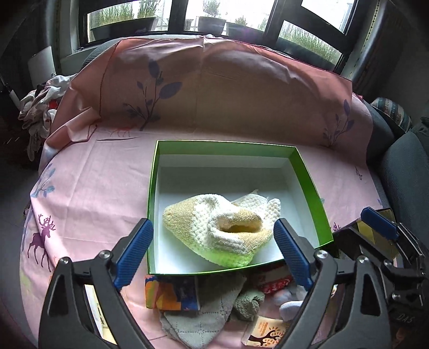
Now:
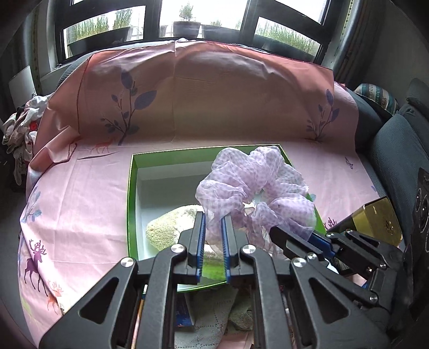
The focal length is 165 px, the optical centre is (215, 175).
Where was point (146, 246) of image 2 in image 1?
[161, 230]
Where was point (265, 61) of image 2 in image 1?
[288, 66]
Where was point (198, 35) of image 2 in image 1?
[223, 32]
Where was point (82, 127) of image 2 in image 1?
[103, 110]
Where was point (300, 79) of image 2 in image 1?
[320, 87]
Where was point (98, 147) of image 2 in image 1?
[119, 130]
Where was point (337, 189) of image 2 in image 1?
[345, 197]
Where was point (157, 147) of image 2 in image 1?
[179, 136]
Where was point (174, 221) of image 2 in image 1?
[192, 208]
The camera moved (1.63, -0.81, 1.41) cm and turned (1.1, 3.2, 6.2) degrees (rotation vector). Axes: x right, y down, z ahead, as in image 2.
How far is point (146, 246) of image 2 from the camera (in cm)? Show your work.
In image 1: (161, 230)
Lens distortion: too large to triangulate
Depth: about 21.6 cm
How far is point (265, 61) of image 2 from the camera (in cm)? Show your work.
In image 1: (288, 66)
Lens distortion: too large to triangulate
Depth: about 36.9 cm
